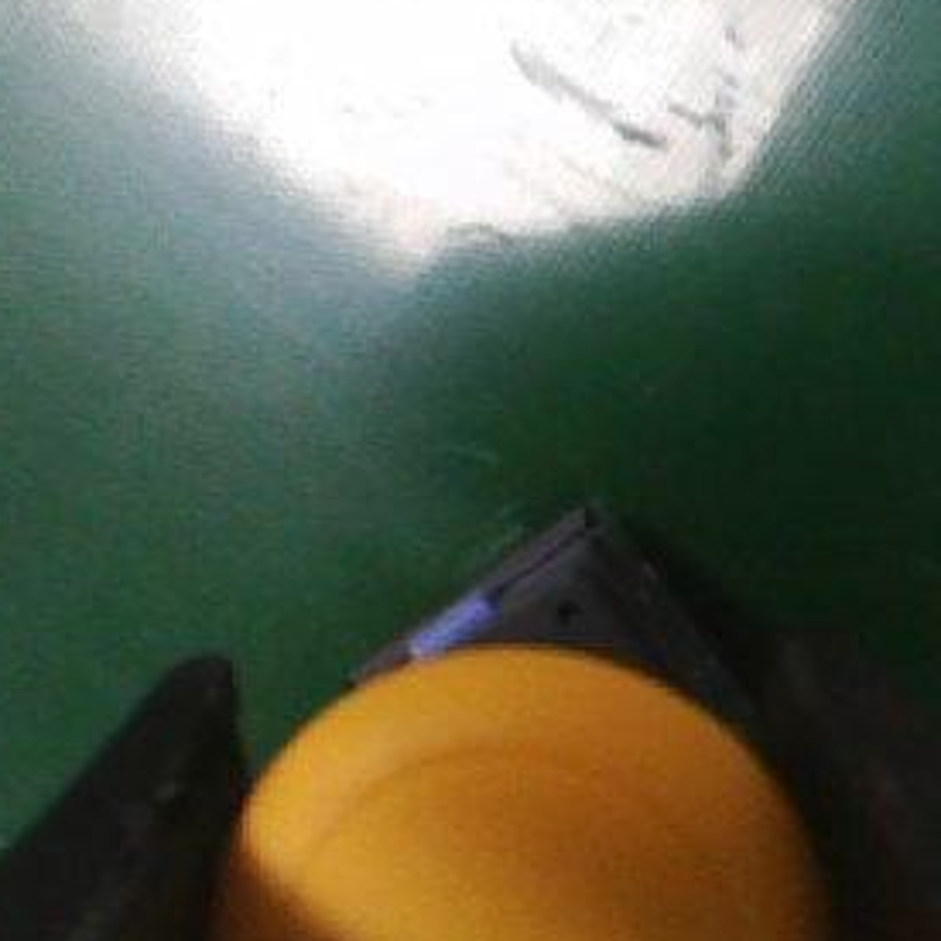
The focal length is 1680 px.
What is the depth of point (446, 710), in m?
0.099
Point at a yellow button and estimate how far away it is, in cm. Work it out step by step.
Pixel: (521, 925)
Opposite edges: (217, 915), (826, 915)
Size in the image = 826 − 217 = 609 px
Actual size ≈ 3.5 cm
Distance from the camera = focal length × actual size / size in the image = 1680 × 3.5 / 609 = 9.7 cm
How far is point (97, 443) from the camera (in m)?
0.179
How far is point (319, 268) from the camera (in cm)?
17.7
